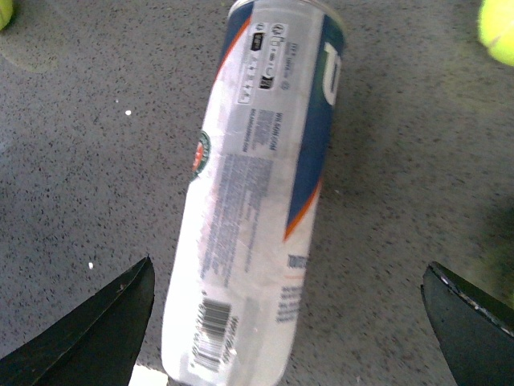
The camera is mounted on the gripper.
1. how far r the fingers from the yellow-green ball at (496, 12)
I'd put it at 19.2 centimetres.
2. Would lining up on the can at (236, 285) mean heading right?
No.
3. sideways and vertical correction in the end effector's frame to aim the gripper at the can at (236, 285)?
Move the gripper 1.7 centimetres left and 3.7 centimetres down.
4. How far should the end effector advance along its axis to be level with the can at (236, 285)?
Looks like 3.0 centimetres.
